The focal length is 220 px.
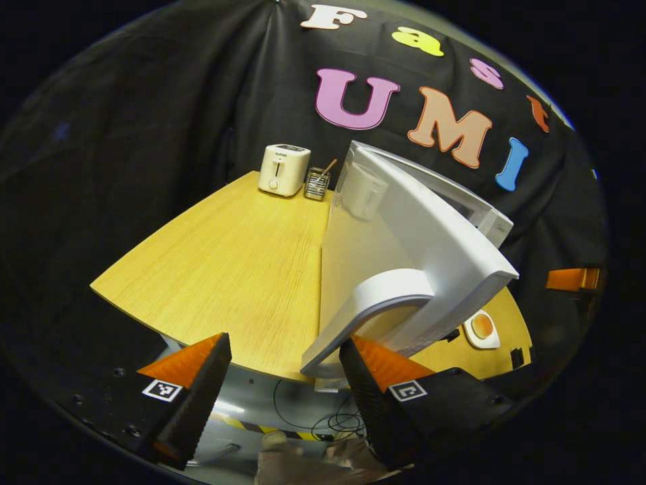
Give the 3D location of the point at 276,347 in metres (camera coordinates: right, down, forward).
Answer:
(-0.054, 0.152, 0.240)

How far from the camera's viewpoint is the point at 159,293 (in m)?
0.234

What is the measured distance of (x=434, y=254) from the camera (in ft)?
0.354

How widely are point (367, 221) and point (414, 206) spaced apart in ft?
0.284

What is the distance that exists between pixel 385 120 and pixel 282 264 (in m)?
0.699

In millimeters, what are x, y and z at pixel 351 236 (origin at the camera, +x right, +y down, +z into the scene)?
(36, -9, 266)

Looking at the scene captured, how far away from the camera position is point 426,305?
102mm

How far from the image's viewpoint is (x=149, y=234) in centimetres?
47.3

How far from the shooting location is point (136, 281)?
0.229 meters

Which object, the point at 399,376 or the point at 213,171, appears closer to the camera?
the point at 399,376

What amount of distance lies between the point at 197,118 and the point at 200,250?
0.547m

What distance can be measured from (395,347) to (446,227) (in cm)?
8.8

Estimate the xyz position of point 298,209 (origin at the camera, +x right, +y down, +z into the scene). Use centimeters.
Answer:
(-6.9, -10.9, 60.7)

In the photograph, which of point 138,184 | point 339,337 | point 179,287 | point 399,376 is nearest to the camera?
point 399,376

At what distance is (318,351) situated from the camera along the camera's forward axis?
0.482 ft

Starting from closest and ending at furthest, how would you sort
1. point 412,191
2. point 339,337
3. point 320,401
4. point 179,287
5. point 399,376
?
1. point 399,376
2. point 339,337
3. point 412,191
4. point 179,287
5. point 320,401

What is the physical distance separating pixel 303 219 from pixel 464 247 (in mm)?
491

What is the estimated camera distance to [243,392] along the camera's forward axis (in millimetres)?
657

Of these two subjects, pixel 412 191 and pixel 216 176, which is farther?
pixel 216 176

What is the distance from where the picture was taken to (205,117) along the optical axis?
1.833 ft

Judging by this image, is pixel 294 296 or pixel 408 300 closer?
pixel 408 300

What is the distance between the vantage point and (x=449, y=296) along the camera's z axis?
0.289 feet

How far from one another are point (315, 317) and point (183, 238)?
0.966 feet
